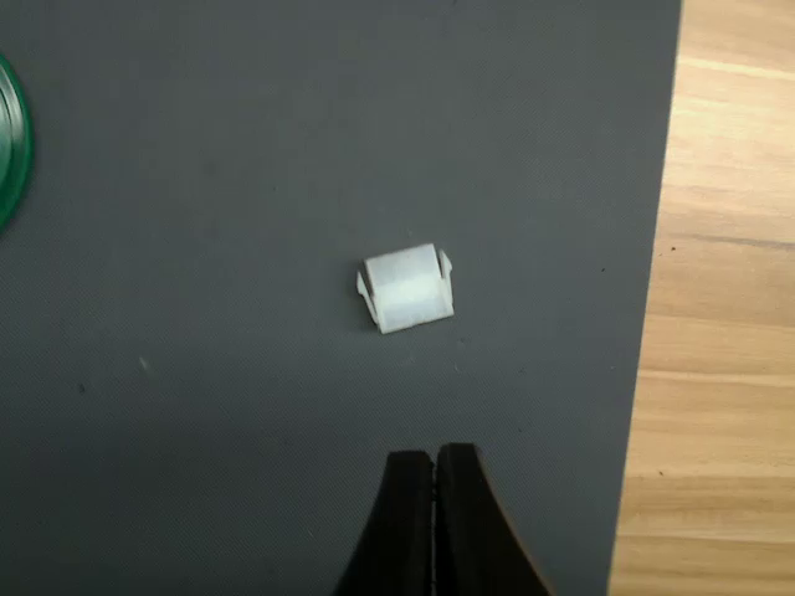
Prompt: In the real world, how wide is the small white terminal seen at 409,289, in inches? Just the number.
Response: 1.1

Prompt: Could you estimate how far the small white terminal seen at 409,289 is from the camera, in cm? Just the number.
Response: 24.1

